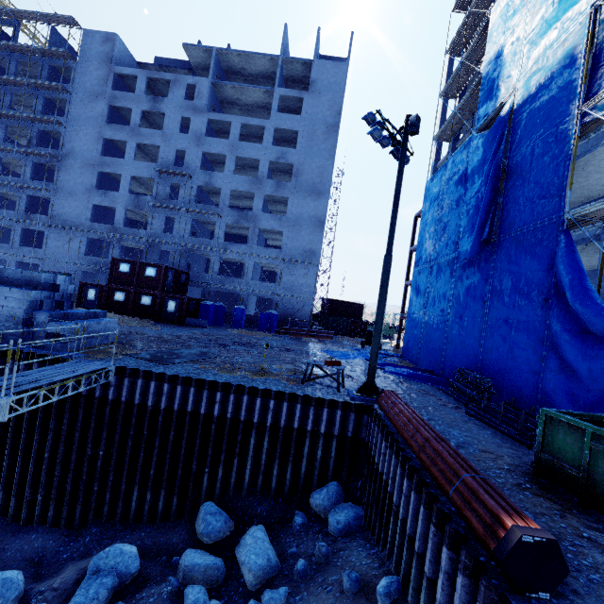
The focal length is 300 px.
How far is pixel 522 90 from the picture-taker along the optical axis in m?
14.9

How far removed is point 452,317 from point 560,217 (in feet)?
27.3

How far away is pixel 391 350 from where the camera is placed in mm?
32219

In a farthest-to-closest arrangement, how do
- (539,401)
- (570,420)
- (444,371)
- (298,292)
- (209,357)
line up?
1. (298,292)
2. (444,371)
3. (209,357)
4. (539,401)
5. (570,420)

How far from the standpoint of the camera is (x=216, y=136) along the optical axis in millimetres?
40375

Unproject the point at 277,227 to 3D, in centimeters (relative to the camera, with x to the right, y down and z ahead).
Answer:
(-281, -866, 3531)

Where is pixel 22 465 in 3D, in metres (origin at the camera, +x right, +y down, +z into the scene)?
(-10.49, 6.14, 11.32)

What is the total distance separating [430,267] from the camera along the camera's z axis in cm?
2323

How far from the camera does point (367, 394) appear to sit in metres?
11.8

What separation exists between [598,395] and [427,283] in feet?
49.6

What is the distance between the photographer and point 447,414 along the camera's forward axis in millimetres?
11422

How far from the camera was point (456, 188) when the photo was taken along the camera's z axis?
2080 centimetres

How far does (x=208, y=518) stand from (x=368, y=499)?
532 cm

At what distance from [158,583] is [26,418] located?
24.9 feet

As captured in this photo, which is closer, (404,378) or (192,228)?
(404,378)

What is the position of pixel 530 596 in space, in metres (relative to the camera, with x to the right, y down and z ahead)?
(2.91, 3.75, 3.84)

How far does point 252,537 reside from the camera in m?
8.90

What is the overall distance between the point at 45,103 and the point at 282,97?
95.3ft

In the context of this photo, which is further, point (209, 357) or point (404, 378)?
point (404, 378)

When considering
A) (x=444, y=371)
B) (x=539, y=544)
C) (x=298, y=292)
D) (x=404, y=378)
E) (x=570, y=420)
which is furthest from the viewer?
(x=298, y=292)

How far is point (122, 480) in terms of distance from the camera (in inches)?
442

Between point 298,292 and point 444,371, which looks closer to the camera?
point 444,371

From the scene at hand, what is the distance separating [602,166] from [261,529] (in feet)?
66.5
